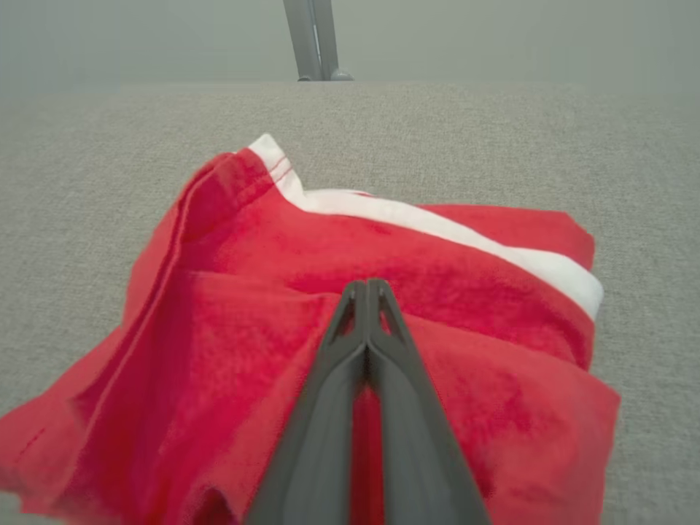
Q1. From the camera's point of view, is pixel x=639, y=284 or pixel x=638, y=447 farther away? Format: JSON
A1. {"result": "pixel x=639, y=284"}

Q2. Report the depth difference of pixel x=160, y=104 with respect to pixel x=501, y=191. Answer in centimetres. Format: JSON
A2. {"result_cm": 9.6}

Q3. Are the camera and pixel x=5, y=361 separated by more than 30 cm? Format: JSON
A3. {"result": false}

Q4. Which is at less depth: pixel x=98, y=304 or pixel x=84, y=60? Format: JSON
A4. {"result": "pixel x=98, y=304"}

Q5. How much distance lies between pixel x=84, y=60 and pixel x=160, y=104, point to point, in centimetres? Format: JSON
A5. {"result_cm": 51.2}

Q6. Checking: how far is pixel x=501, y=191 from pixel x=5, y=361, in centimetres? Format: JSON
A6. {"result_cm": 26.0}

